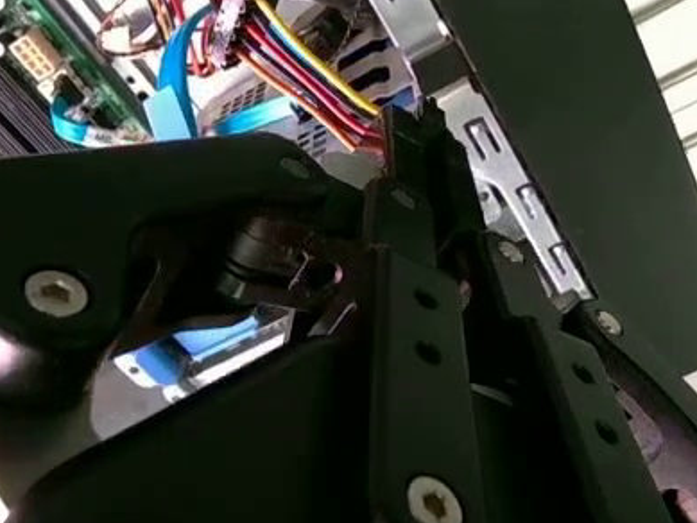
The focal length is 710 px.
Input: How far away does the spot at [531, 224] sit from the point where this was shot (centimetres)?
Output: Somewhere near 18.9 cm.
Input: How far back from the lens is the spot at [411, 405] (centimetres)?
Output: Maybe 7.5 cm.
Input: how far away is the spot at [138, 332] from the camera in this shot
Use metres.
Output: Its depth is about 0.101 m.
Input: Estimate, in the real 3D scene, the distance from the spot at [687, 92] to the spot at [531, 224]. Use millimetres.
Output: I'd say 215 mm.
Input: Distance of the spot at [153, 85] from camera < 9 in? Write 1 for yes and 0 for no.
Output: 0
